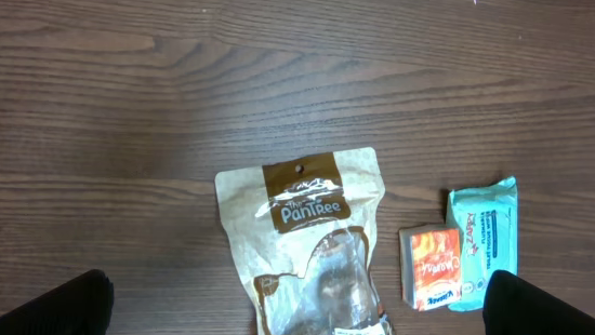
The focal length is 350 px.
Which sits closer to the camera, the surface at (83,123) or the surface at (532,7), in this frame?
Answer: The surface at (83,123).
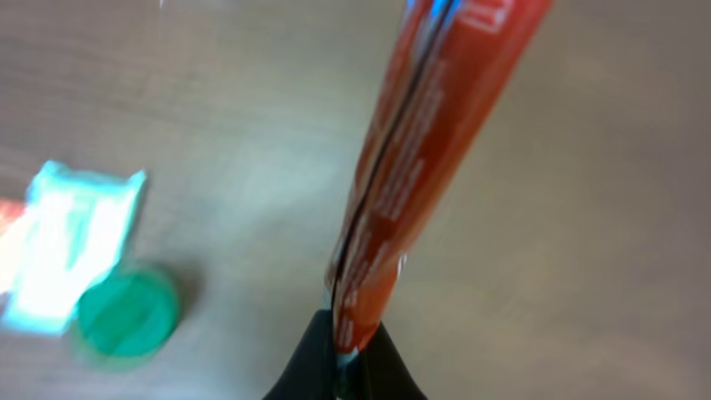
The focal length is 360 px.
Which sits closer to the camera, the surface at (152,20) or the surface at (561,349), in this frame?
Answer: The surface at (152,20).
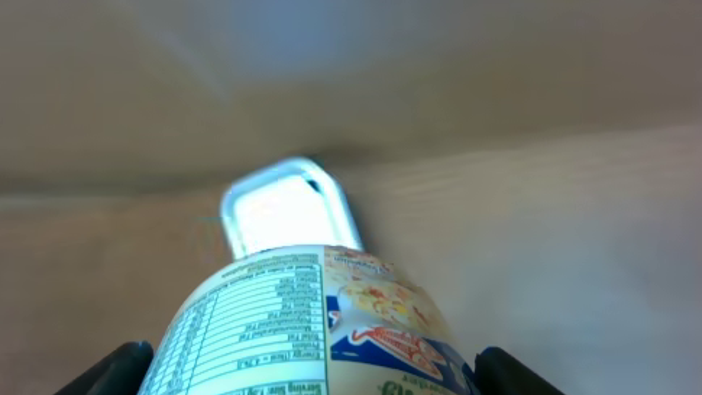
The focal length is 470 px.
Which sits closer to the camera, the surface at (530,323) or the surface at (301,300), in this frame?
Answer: The surface at (301,300).
